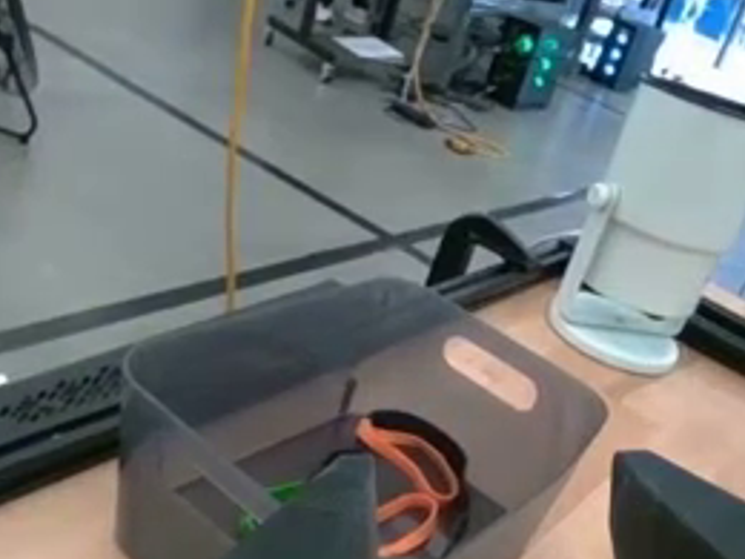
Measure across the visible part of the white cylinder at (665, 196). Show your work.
True span ≈ 9.7 cm
Opposite edges: (608, 174), (741, 227)
Apparent span = √((741 - 608)² + (227 - 174)²) = 143 px
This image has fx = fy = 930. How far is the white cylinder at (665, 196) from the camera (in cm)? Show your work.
Distance = focal length × true span / apparent span = 930 × 9.7 / 143 = 63.1 cm
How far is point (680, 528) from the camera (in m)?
0.08
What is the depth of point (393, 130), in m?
4.16
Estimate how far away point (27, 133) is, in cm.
286.9
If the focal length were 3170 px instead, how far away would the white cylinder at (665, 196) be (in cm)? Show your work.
Distance = focal length × true span / apparent span = 3170 × 9.7 / 143 = 215.0 cm
